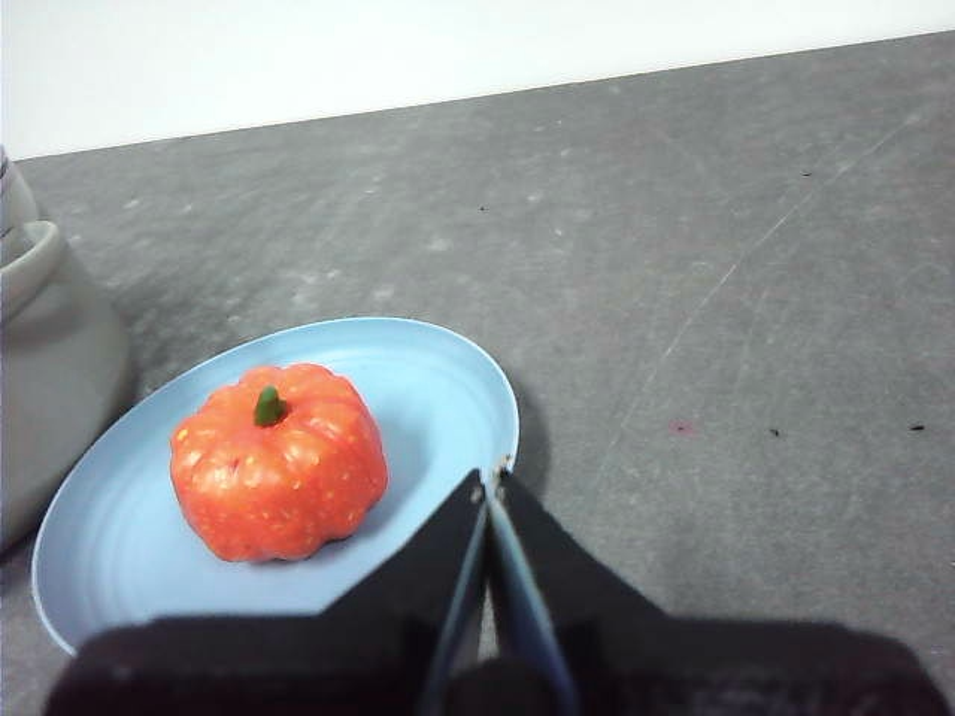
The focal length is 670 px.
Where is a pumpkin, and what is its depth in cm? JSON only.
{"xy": [276, 466], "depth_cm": 23.6}
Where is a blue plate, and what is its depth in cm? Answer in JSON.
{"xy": [117, 558], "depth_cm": 28.1}
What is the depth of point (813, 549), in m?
0.233
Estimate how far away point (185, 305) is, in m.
0.464
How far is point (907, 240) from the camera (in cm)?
36.5
